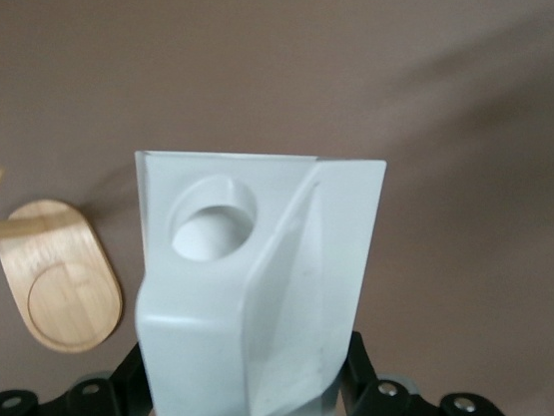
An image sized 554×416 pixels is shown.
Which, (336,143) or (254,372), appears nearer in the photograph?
(254,372)

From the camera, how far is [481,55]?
575 mm

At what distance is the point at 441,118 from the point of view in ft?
1.879

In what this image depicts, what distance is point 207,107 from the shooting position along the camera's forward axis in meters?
0.553

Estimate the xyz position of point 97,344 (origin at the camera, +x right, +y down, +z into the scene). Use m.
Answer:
(-0.256, 0.195, 0.542)

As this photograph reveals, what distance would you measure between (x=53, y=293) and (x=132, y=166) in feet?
0.694

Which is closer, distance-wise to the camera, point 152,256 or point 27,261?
point 152,256

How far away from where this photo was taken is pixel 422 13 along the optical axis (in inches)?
22.36

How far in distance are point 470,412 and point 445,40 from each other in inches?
23.39

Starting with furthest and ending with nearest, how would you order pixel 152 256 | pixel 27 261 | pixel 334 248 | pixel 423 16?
pixel 423 16 > pixel 27 261 > pixel 334 248 > pixel 152 256

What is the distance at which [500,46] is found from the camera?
1.890 feet

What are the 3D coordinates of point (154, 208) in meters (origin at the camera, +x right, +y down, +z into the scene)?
(-0.032, 0.000, 0.100)

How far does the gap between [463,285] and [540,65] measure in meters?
0.350

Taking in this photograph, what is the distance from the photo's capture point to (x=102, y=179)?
0.547 m

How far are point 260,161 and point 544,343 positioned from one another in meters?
0.674

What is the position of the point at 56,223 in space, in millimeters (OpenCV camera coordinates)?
(-308, 22, 534)

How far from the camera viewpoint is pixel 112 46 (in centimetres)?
54.4

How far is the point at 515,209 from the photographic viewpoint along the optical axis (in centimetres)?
58.2

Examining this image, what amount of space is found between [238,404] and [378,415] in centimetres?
3.6

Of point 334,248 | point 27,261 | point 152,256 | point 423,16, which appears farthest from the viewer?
point 423,16

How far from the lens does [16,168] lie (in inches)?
21.23

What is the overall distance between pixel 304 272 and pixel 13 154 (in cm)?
57.4

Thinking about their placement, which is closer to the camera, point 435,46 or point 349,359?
point 349,359
